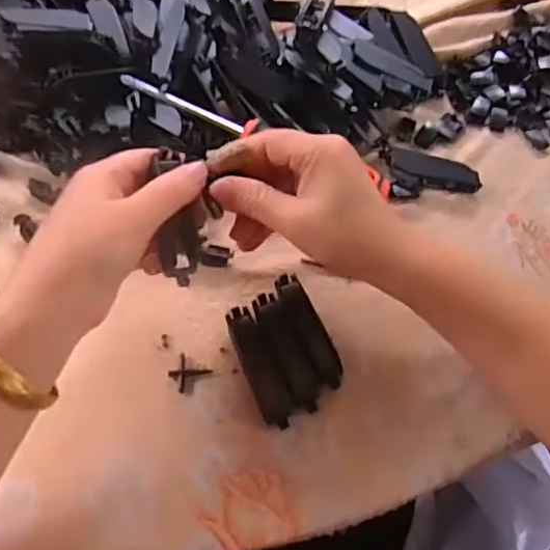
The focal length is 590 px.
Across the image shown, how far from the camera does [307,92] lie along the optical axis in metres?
0.43

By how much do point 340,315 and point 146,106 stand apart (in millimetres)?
206

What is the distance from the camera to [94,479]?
0.35 meters

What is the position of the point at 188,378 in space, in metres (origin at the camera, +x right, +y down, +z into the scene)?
(-0.050, 0.060, 0.372)

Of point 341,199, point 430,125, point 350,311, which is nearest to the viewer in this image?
point 341,199

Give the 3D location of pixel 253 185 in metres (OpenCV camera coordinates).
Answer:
(-0.011, -0.050, 0.322)

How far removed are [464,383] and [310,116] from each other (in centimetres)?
21.3

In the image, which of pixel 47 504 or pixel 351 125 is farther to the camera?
pixel 351 125

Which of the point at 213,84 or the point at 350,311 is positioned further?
the point at 213,84

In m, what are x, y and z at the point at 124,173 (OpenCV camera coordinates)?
(-0.081, -0.056, 0.326)

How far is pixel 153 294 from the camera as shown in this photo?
395 mm

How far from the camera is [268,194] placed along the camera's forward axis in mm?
317

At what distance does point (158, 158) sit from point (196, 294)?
3.89 inches

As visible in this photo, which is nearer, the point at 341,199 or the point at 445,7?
the point at 341,199

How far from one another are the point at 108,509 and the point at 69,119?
0.25 metres

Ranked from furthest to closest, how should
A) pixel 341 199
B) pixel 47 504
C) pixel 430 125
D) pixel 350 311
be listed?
pixel 430 125
pixel 350 311
pixel 47 504
pixel 341 199

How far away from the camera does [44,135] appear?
419 mm

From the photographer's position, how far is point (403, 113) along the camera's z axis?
44.3 centimetres

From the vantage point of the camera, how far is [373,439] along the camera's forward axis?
357mm

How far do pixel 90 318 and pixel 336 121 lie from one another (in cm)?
22.4

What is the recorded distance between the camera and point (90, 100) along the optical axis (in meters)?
0.42

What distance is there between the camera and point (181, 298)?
0.39 meters

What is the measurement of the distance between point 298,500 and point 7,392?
0.17 m
